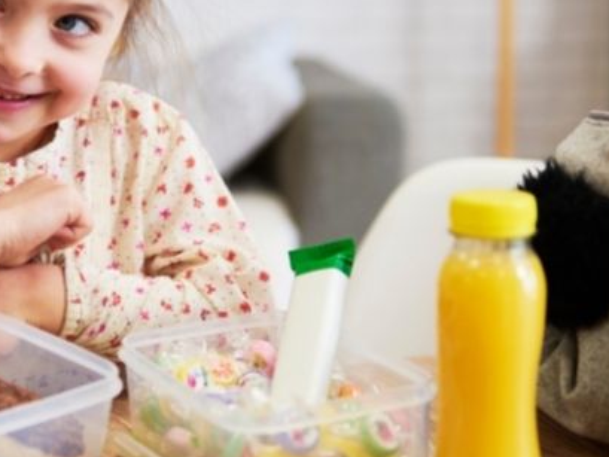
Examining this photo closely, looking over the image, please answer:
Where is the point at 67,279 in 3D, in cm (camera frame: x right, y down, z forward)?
(-19, 4, 128)

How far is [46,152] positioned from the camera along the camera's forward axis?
1.37 meters

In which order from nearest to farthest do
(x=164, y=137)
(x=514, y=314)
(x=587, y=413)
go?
(x=514, y=314) → (x=587, y=413) → (x=164, y=137)

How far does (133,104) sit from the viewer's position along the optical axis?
1438 mm

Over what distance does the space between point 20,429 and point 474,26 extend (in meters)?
3.54

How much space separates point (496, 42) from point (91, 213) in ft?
10.2

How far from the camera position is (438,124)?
4375 millimetres

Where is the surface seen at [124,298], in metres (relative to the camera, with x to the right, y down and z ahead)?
(-0.15, 0.06, 1.30)

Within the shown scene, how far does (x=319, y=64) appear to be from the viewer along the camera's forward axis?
12.6 ft

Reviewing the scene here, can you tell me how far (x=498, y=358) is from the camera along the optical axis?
888 millimetres

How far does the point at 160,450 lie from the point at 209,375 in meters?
0.06

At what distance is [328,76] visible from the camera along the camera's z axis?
3597 millimetres

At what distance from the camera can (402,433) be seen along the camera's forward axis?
98cm

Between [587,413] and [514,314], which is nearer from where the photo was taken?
[514,314]

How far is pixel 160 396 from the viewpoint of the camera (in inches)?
40.7

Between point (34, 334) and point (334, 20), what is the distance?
10.8 feet

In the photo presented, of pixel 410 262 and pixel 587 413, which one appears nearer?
pixel 587 413

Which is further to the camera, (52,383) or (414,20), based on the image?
(414,20)

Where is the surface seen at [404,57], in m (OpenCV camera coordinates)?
(0.27, -0.47, 4.32)

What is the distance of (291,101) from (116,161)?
1.89 metres

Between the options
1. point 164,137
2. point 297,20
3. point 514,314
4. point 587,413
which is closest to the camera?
point 514,314

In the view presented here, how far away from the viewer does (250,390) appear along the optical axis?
0.98 meters

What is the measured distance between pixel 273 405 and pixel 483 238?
171 mm
